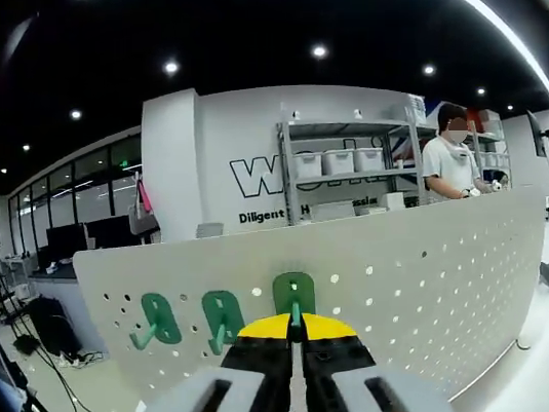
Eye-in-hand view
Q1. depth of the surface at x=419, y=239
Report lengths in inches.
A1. 5 in

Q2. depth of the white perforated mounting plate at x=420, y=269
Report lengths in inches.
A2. 5 in

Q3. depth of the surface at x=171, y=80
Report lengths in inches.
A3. 87 in

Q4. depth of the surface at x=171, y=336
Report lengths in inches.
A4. 5 in

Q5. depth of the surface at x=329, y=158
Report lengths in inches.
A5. 80 in

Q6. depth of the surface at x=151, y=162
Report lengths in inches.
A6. 86 in

